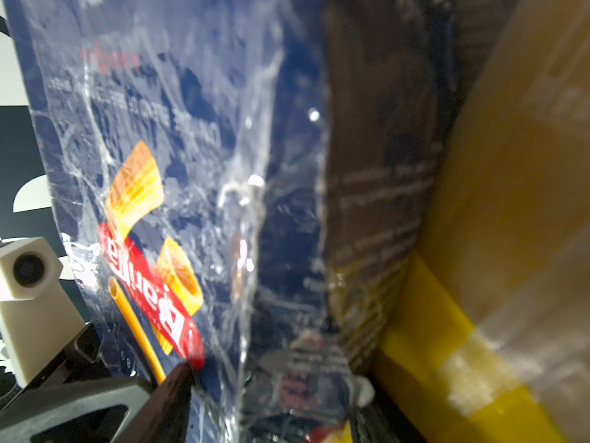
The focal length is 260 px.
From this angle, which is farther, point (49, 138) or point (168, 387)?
point (49, 138)

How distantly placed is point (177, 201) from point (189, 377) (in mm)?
56

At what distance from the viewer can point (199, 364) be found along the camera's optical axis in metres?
0.077

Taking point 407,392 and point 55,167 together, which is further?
point 55,167

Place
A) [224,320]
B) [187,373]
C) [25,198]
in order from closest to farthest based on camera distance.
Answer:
[224,320]
[187,373]
[25,198]

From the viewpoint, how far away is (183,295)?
0.244 ft

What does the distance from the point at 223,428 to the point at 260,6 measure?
9.5 cm

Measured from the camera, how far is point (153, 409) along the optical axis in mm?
65

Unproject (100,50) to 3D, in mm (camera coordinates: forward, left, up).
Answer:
(71, 56, 46)

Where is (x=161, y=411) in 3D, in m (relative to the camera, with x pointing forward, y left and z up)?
(0.064, 0.035, -0.047)

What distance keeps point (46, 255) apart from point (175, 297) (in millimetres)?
162

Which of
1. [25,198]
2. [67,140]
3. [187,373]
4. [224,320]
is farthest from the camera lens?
[25,198]

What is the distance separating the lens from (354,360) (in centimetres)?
6.2

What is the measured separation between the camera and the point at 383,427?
0.068 meters

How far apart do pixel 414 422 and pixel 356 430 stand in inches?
0.63

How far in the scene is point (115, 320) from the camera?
129 mm

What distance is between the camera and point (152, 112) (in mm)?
60

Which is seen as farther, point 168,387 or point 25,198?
point 25,198

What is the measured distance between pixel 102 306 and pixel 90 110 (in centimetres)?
10.1

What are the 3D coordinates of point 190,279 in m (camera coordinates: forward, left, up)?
(0.069, 0.029, -0.015)

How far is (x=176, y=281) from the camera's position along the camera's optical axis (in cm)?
7.5

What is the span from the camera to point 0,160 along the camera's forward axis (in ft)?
1.284

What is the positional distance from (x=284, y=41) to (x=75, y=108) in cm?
10.1
